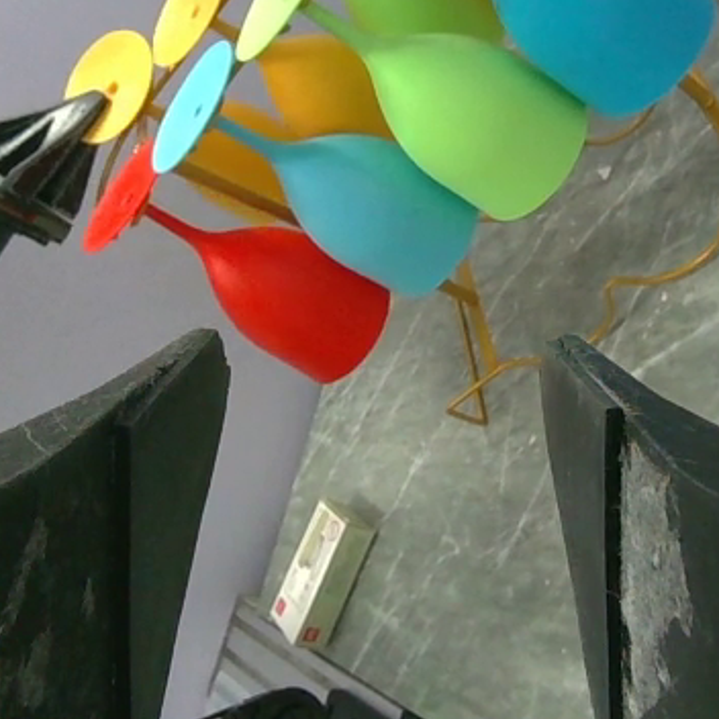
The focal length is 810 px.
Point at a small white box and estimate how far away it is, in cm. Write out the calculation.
Position in the image: (319, 585)
Opposite edges: (291, 642), (350, 512)
Size in the image = √((350 − 291)² + (642 − 512)²) = 143 px
True size ≈ 11.7 cm
Distance from the camera = focal length × true size ÷ size in the image = 810 × 11.7 ÷ 143 = 66.3 cm
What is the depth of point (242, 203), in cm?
54.4
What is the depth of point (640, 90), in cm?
38.4
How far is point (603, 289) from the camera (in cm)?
60.3
